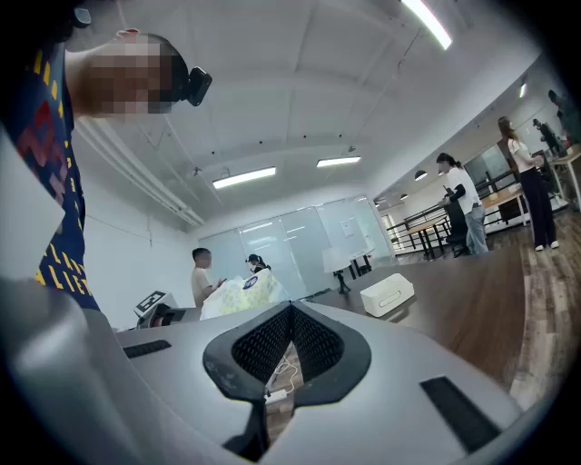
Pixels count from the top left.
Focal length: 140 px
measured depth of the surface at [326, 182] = 3.97 meters
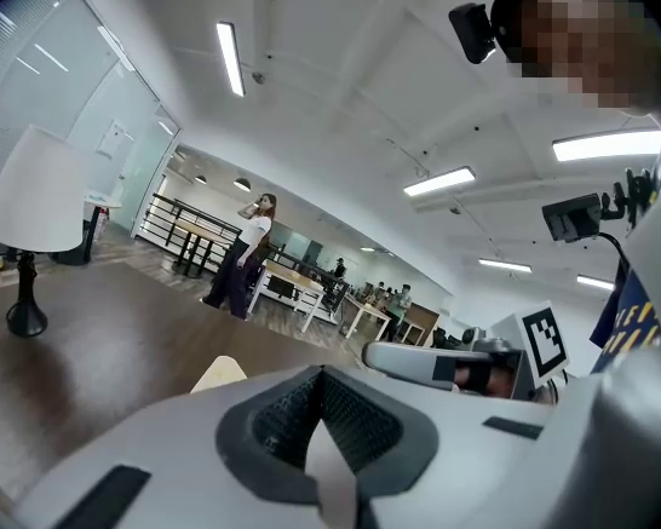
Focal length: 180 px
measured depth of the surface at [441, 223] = 4.33 meters
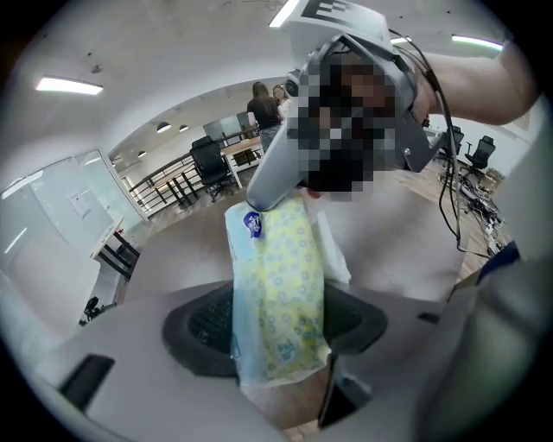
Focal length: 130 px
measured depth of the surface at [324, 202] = 0.44 meters
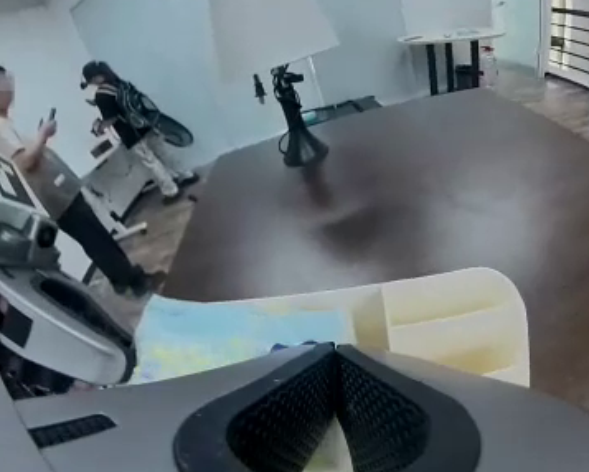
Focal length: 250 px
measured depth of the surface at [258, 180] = 0.50 meters
